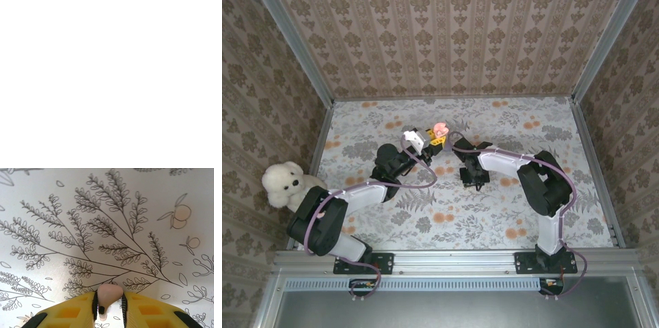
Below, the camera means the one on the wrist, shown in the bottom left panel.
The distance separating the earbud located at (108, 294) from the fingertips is 0.01 meters.
